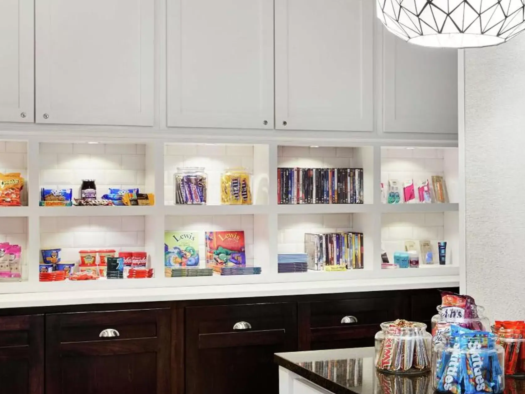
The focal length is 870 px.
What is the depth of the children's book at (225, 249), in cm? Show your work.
Endpoints: (205, 249), (245, 249)
True span ≈ 21.8 cm
Span in pixels = 245 - 205 = 40 px
Distance from the camera = focal length × true span / span in pixels = 870 × 21.8 / 40 = 474.1 cm
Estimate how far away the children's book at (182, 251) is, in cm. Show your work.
Endpoints: (182, 231), (182, 267)
True span ≈ 19.3 cm
Span in pixels = 267 - 231 = 36 px
Distance from the camera = focal length × true span / span in pixels = 870 × 19.3 / 36 = 466.4 cm
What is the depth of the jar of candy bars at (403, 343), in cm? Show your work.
Endpoints: (374, 347), (431, 347)
True span ≈ 15.7 cm
Span in pixels = 431 - 374 = 57 px
Distance from the camera = focal length × true span / span in pixels = 870 × 15.7 / 57 = 239.6 cm
